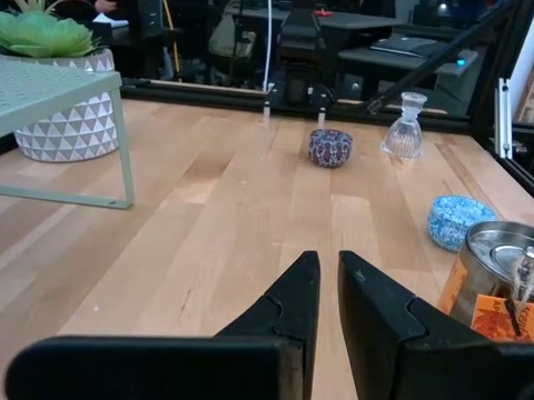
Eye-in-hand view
If you push the white patterned pot at column 72, row 137 toward the centre of the photo, on which side of it are you, right or left? -> left
If you covered the left half of this photo with your hand, would most of the white patterned pot at column 72, row 137 still be visible? -> no
